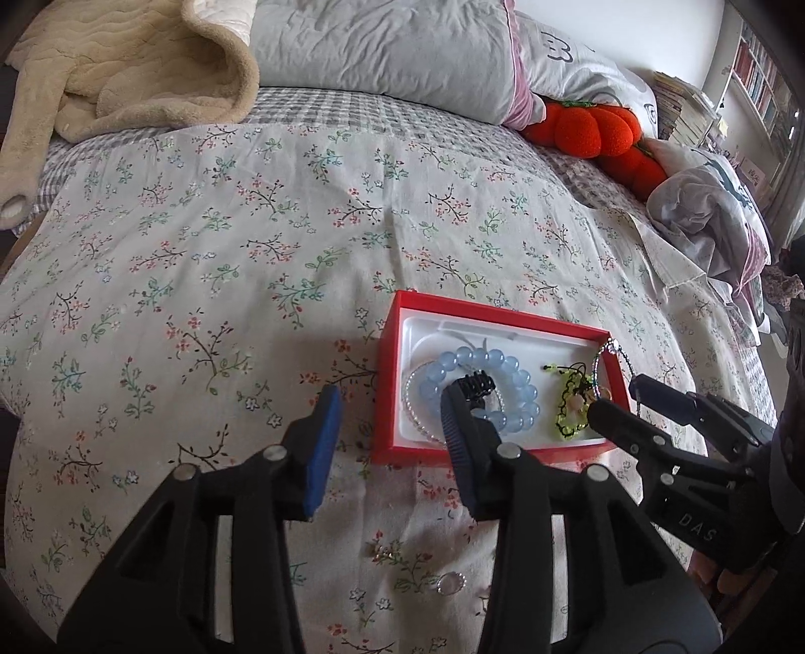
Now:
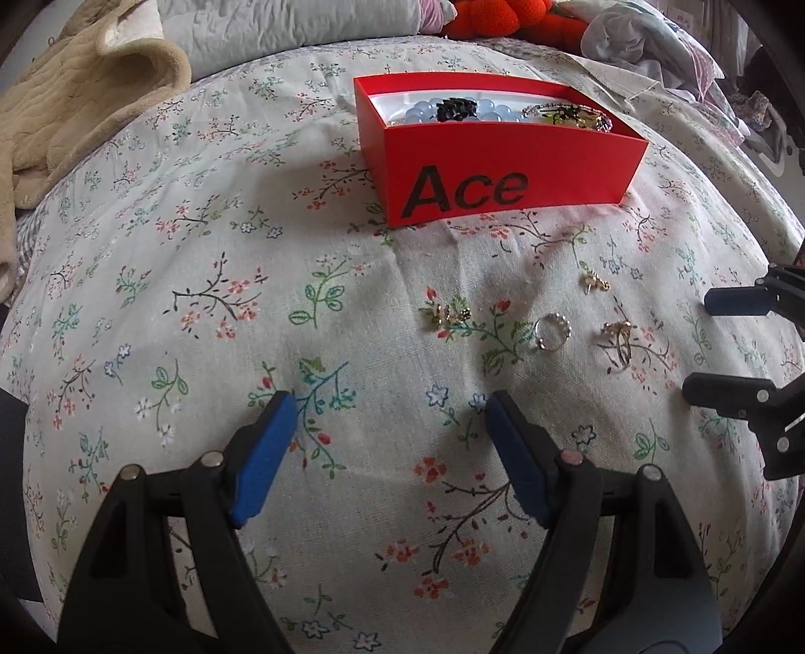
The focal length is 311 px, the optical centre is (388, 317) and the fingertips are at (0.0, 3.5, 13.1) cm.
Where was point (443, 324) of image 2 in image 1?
[379, 555]
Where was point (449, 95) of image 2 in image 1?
[481, 335]
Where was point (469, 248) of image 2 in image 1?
[422, 511]
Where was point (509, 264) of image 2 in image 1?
[447, 528]
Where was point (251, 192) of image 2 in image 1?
[262, 358]
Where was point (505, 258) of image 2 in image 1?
[446, 522]
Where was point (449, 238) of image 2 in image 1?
[412, 494]
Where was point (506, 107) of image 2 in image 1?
[527, 375]
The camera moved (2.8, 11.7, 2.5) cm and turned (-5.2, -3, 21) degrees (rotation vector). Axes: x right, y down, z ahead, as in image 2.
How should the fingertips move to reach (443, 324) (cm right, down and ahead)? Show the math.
In image 1: (379, 555)
Lens distortion: too large to triangulate
Depth by eye ~ 12.9 cm
Right of the camera = (x - centre x) * depth / focal length = (443 - 388) * 12.9 / 311 = 2.3 cm
Down from the camera = (y - centre y) * depth / focal length = (324 - 317) * 12.9 / 311 = 0.3 cm
Offset = (right, down, depth) - fingertips = (2.3, 0.3, 12.9) - (0.0, 3.5, 13.1) = (2.3, -3.2, -0.2) cm
Would the fingertips close on that exact spot? no
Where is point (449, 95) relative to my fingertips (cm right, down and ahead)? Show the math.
In image 1: (481, 335)
Lens distortion: too large to triangulate
Depth by eye ~ 16.7 cm
Right of the camera ~ 4.1 cm
Down from the camera ~ -14.9 cm
Offset = (right, down, depth) - fingertips = (4.1, -14.9, 16.7) - (0.0, 3.5, 13.1) = (4.1, -18.4, 3.6) cm
Would the fingertips close on that exact spot? no
